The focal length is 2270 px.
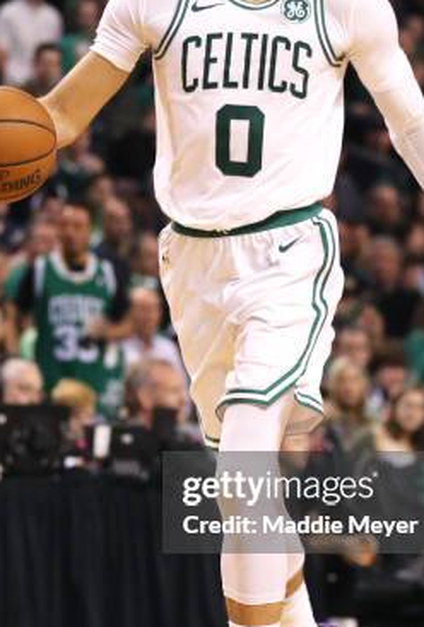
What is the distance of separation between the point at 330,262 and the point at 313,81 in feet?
1.63

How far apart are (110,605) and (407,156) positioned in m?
4.37

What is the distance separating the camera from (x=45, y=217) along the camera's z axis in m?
12.6

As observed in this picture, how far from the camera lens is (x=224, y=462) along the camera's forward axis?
5.94m

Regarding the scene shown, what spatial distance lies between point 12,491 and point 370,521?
234 cm

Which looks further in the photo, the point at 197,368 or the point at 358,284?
the point at 358,284

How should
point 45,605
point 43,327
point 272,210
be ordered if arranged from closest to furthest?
point 272,210
point 45,605
point 43,327

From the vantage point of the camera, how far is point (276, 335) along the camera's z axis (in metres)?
6.01

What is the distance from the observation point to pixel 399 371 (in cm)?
1314

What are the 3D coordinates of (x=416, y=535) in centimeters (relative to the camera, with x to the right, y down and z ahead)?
(108, 117, 1200)

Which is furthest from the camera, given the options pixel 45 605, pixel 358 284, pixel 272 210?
pixel 358 284

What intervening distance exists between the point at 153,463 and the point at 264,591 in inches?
178

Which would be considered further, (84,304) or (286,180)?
(84,304)

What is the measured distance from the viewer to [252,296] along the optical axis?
19.9ft

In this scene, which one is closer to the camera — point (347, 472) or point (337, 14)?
point (337, 14)

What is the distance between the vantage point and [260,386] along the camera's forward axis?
5916 mm

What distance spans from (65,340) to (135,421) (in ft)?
3.01

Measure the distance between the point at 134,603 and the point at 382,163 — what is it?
708 cm

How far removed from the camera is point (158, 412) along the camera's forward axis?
10798 millimetres

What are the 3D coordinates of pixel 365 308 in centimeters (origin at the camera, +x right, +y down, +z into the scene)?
(94, -3, 1394)

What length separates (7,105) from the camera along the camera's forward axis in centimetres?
616

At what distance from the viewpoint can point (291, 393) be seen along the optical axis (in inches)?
237

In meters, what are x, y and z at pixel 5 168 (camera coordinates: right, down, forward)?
(-0.55, -0.39, 6.13)
